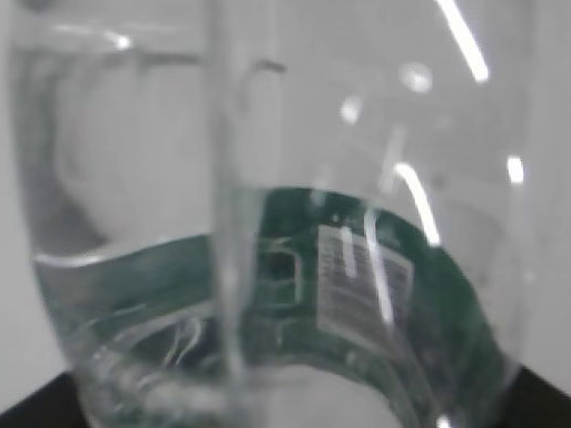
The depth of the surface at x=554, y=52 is 30.1 cm.
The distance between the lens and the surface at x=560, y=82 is 29.9 cm.
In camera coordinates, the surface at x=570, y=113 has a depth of 29.7 cm.
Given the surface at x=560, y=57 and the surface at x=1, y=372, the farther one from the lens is the surface at x=1, y=372.
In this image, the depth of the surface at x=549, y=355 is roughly 29.9 cm.
